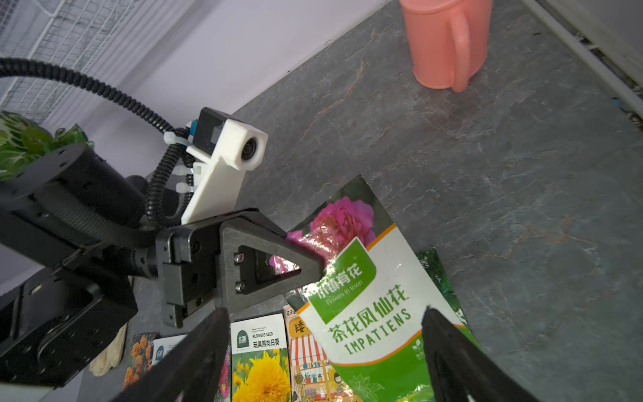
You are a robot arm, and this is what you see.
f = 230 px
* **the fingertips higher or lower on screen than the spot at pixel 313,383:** higher
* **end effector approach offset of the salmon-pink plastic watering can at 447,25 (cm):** 23.3
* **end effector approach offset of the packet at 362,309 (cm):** 4.3
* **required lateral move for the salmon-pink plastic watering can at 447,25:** right
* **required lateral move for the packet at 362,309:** right
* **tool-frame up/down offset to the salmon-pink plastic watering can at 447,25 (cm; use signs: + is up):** 13.2
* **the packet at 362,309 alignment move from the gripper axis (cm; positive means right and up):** 2.6, -4.6
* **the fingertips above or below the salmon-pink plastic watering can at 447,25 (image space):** below
